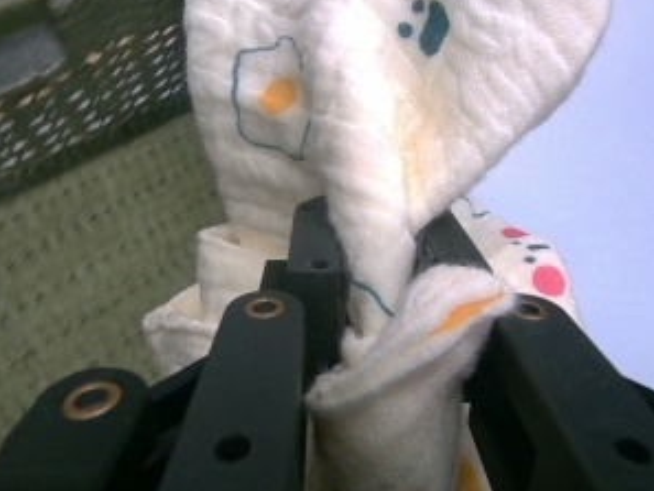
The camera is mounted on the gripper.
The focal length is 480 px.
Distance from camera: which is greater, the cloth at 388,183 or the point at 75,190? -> the point at 75,190
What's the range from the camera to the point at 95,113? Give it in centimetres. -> 31.5 cm
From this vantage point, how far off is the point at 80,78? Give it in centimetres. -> 28.7 cm
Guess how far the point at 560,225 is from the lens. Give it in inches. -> 13.5 in
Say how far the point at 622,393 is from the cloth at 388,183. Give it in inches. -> 2.1 in
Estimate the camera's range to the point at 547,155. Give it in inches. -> 14.4 in
